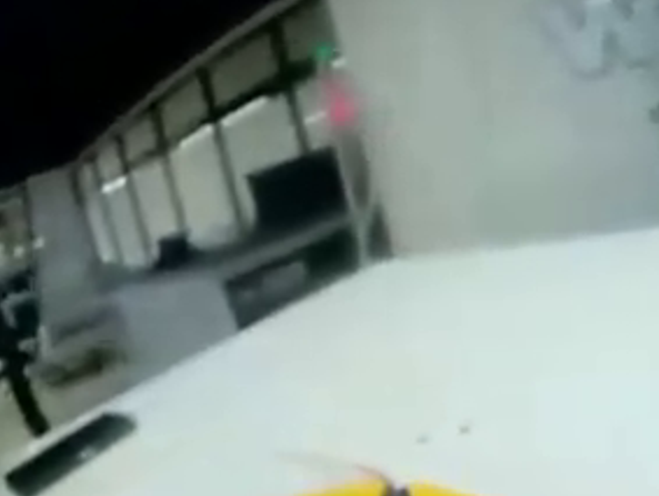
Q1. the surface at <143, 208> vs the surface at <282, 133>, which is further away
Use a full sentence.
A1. Measured from the camera, the farther of the surface at <143, 208> and the surface at <282, 133> is the surface at <143, 208>.

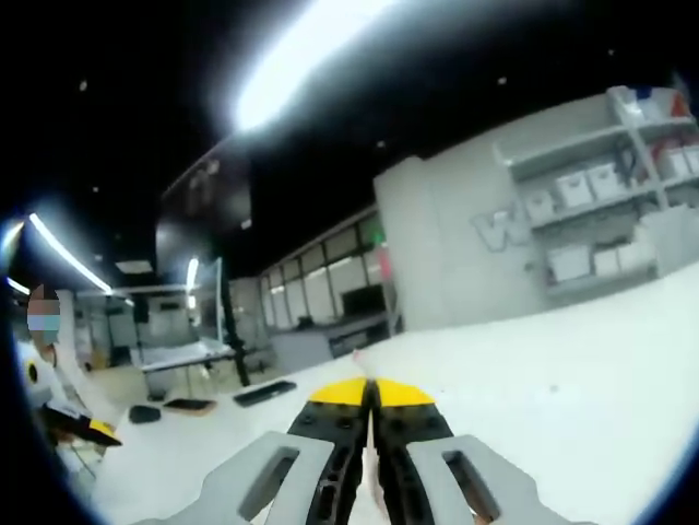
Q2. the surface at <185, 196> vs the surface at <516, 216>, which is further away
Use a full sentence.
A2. Measured from the camera, the farther of the surface at <185, 196> and the surface at <516, 216> is the surface at <516, 216>.

